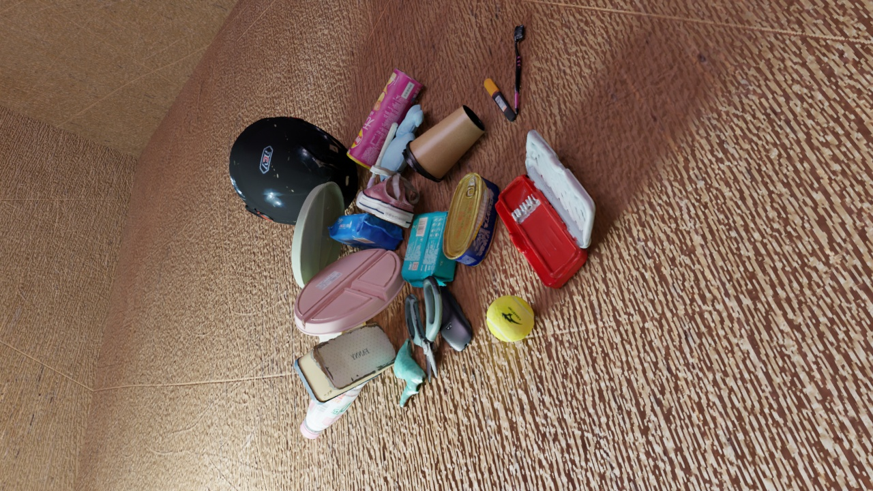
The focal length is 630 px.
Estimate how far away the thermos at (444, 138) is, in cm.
111.7
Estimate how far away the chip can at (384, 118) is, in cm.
132.7
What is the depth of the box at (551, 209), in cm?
88.7
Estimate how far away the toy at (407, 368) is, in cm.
103.3
